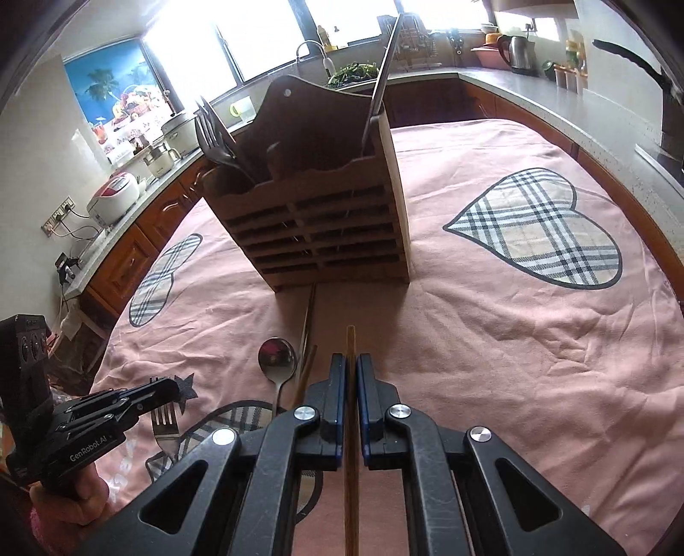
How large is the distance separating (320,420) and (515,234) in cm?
23.4

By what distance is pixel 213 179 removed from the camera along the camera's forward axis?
0.576 ft

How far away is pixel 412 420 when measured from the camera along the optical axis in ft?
0.243

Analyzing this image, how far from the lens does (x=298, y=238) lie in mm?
202

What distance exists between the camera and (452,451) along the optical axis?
63 millimetres

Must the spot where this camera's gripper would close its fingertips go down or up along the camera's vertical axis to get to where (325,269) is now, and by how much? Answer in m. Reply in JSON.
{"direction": "up", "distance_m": 0.056}

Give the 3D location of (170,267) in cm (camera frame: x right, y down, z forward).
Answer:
(-31.0, -4.3, 38.4)

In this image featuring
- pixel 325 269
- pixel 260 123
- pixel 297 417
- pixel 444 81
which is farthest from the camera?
pixel 444 81

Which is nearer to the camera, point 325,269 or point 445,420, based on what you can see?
point 445,420

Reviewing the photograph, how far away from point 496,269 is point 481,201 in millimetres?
103

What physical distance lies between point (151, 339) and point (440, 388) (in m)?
0.341

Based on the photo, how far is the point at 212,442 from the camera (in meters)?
0.060

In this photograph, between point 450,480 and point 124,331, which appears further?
point 124,331

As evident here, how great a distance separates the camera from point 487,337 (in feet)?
0.527

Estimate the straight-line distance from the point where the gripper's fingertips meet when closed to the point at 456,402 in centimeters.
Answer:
7.3

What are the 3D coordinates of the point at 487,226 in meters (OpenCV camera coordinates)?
(0.138, -0.065, 0.226)

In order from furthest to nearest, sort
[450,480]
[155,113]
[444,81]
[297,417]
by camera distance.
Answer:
[155,113], [444,81], [297,417], [450,480]

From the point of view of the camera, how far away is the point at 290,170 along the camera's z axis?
16.0cm

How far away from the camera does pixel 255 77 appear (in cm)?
133.1

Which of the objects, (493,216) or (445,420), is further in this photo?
(493,216)

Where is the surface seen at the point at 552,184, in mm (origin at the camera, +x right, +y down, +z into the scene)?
(248, -131, 226)

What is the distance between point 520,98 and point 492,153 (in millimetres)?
309

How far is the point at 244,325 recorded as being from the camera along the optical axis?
0.789 feet

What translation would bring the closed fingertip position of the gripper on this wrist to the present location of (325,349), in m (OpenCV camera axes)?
(-0.018, 0.007, 0.068)

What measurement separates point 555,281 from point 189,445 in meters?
0.338

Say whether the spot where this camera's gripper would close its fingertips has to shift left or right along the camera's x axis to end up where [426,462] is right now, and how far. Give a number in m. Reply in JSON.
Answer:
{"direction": "right", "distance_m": 0.019}

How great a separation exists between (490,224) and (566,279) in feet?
0.315
